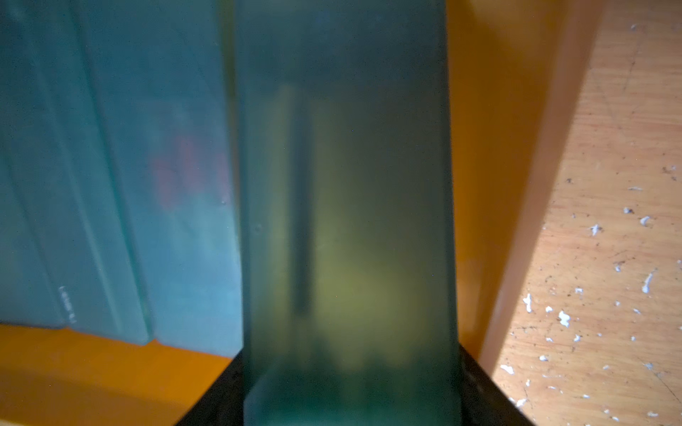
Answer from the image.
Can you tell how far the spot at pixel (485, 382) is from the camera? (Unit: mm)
72 millimetres.
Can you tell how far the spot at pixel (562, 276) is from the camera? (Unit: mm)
141 millimetres.
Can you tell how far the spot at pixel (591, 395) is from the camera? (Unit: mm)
161 millimetres.
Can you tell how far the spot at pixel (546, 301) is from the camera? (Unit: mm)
146 millimetres.
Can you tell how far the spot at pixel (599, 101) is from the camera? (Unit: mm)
114 millimetres.
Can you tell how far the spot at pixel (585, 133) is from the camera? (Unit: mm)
119 millimetres.
